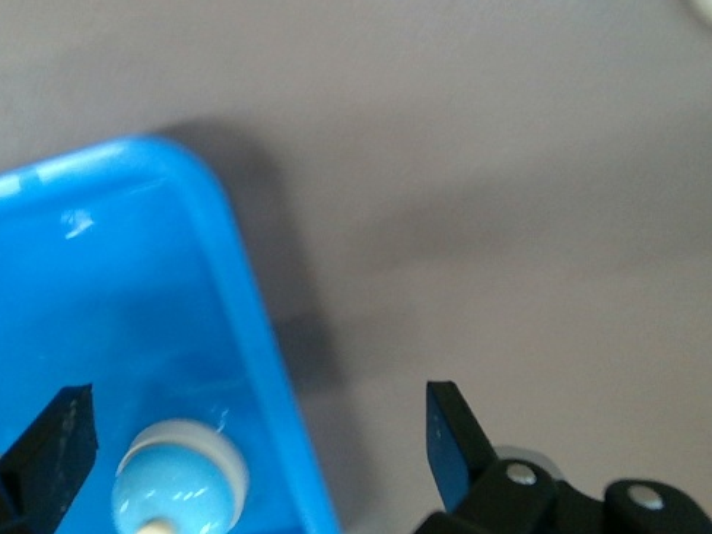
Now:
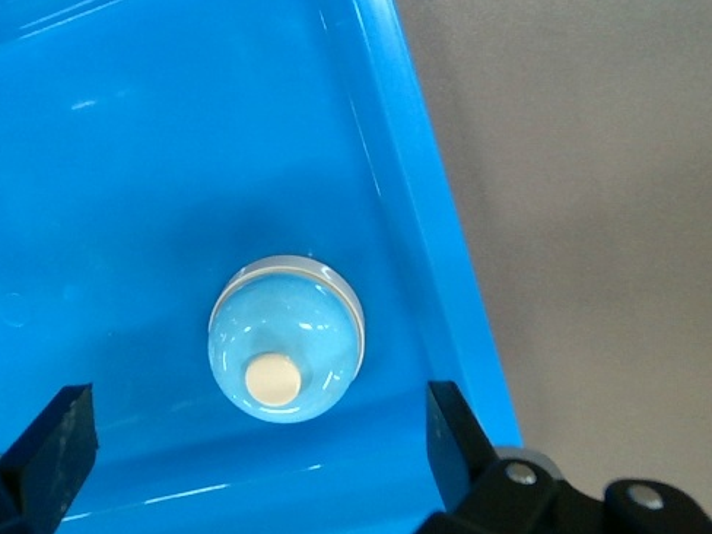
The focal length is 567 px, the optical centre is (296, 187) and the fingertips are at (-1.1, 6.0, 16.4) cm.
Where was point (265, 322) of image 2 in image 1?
[153, 494]
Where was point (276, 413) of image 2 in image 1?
out of view
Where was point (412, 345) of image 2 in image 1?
[283, 490]
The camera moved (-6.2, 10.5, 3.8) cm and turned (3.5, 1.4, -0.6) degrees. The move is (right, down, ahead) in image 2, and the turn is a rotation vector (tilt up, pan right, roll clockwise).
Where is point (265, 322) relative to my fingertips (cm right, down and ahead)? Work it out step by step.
In image 1: (153, 494)
Lens distortion: small
Corrected for the turn = (153, 494) rotated by (-3.5, -1.4, 0.6) degrees = (129, 541)
Parallax in y = 541 - 322 = 219 px
Pixels from centre = 541 - 187 = 354 px
Depth = (focal length * move down - pixels from centre * move ahead) / parallax = (567 * 10.5 - 354 * 3.8) / 219 = (5953.5 - 1345.2) / 219 = 4608.3 / 219 = 21.0 cm
Right of the camera = (x - centre x) * depth / focal length = (265 - 296) * 21.0 / 567 = -1.1 cm
Down from the camera = (y - centre y) * depth / focal length = (322 - 187) * 21.0 / 567 = 5.0 cm
From the fingertips = (right, down, depth) - fingertips = (-1.1, 5.0, 21.0) - (-1.1, 6.0, 16.4) = (0.0, -1.0, 4.6) cm
If I closed now, would that point be between the fingertips? no
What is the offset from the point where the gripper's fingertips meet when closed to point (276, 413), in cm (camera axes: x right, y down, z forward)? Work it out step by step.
In image 1: out of view, so can't triangulate
Depth by eye ~ 20.9 cm
Right of the camera = (x - centre x) * depth / focal length = (276 - 296) * 20.9 / 567 = -0.7 cm
Down from the camera = (y - centre y) * depth / focal length = (413 - 187) * 20.9 / 567 = 8.3 cm
From the fingertips = (right, down, depth) - fingertips = (-0.7, 8.3, 20.9) - (-1.1, 6.0, 16.4) = (0.4, 2.3, 4.5) cm
If I closed now, would that point be between the fingertips? no
